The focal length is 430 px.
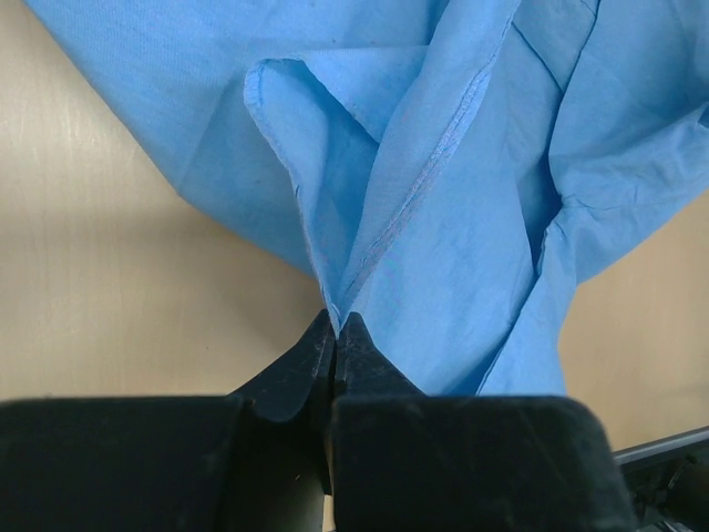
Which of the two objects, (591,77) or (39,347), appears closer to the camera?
(39,347)

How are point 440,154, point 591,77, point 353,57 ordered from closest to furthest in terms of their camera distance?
point 440,154, point 353,57, point 591,77

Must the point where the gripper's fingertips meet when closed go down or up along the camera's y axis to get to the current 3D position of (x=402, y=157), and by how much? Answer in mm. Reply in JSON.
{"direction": "up", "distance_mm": 58}

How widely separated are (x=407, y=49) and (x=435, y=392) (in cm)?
16.9

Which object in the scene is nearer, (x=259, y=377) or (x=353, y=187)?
(x=259, y=377)

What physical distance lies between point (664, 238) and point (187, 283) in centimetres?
38.7

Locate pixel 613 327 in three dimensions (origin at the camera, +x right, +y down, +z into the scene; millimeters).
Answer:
(219, 47, 368)

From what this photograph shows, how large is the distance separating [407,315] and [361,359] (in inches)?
4.75

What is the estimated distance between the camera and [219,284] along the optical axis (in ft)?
0.771

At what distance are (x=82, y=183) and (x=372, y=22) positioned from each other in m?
0.165

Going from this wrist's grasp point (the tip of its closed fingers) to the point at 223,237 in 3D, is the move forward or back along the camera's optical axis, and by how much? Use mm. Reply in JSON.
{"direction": "forward", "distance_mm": 82}

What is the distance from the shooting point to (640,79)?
30.1cm

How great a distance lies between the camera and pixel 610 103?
11.62 inches

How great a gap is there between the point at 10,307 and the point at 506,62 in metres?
0.304

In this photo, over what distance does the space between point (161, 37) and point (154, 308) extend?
128 mm

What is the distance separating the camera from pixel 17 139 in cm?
19.0

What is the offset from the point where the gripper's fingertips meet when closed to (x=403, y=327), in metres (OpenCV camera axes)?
(0.029, 0.011, 0.066)

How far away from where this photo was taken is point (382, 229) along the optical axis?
14.6 centimetres

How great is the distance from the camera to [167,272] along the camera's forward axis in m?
0.223

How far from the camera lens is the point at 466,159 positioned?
236 mm

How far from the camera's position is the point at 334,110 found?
0.188 m

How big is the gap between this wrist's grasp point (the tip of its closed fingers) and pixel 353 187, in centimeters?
7.0

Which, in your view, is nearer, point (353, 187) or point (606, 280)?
point (353, 187)

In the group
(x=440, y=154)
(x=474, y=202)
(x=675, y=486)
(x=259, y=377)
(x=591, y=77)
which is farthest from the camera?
(x=675, y=486)

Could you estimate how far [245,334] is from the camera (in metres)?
0.245

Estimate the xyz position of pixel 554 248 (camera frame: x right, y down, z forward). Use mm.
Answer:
(126, -15, 277)

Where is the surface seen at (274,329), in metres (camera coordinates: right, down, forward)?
(-0.048, 0.033, 0.251)
